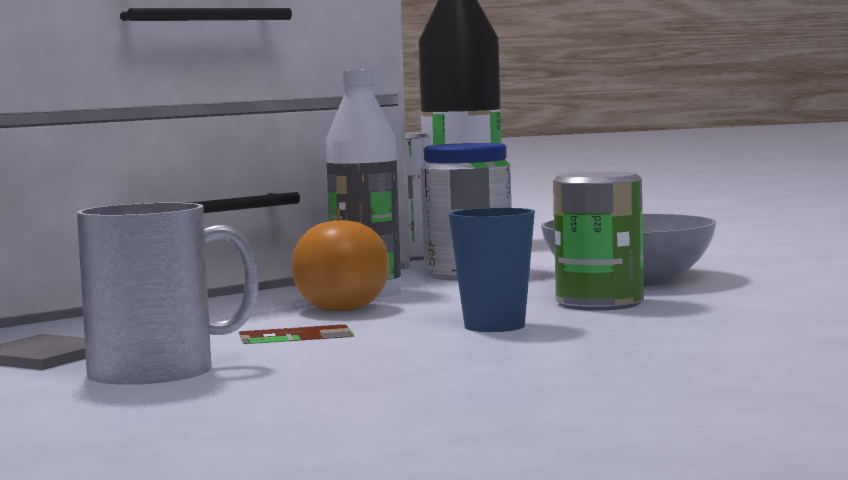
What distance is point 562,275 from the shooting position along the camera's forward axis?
1.224m

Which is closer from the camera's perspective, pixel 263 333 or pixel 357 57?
pixel 263 333

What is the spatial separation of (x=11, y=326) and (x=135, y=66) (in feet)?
0.808

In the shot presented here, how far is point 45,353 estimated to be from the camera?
106.5 cm

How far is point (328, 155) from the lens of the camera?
1319 mm

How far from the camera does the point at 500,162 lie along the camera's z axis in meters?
1.406

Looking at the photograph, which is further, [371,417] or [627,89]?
[627,89]

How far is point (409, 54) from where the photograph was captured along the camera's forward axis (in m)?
3.944

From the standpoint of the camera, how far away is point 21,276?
1.221 meters

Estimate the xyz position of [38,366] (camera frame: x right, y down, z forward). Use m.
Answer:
(-0.274, 0.090, 1.045)

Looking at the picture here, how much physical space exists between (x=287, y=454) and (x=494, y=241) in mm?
364

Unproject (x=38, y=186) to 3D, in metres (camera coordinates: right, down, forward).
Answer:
(-0.321, -0.045, 1.225)

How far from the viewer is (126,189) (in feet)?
4.189

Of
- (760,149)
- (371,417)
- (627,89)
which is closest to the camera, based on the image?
(371,417)

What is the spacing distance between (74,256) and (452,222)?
1.120ft

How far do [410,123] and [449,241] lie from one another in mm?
2587

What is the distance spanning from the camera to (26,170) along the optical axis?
1217 mm
